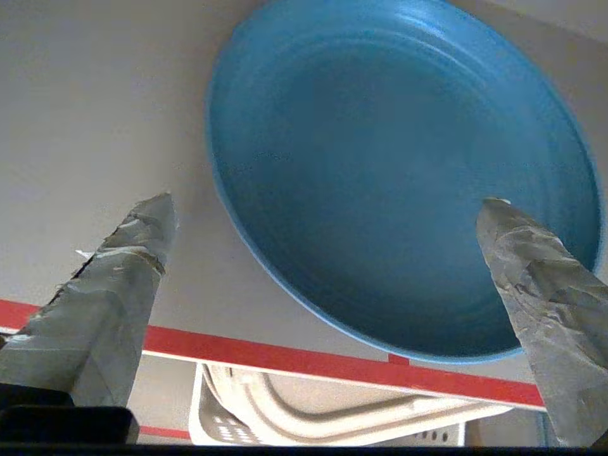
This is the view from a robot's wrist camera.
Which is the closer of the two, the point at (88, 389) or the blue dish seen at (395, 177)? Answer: the point at (88, 389)
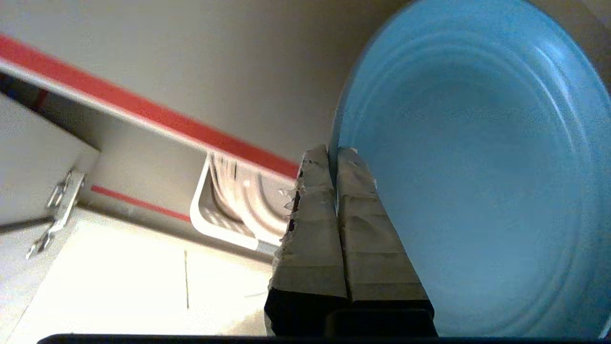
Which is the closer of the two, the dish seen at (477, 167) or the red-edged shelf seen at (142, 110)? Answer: the red-edged shelf
